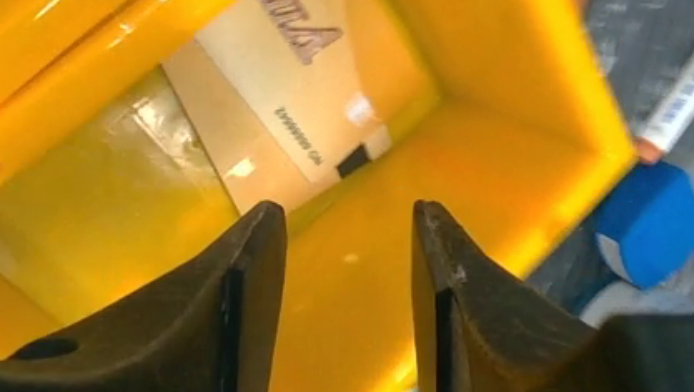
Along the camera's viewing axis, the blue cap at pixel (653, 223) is 29.0 cm out.
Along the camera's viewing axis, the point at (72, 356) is 7.1 cm out.
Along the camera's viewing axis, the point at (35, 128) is 12.3 cm out.
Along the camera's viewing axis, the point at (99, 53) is 12.4 cm out.
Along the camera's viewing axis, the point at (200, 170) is 22.3 cm out.
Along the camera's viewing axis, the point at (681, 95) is 28.7 cm out.
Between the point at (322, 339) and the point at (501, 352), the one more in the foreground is the point at (501, 352).
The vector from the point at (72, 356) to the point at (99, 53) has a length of 6.8 cm.
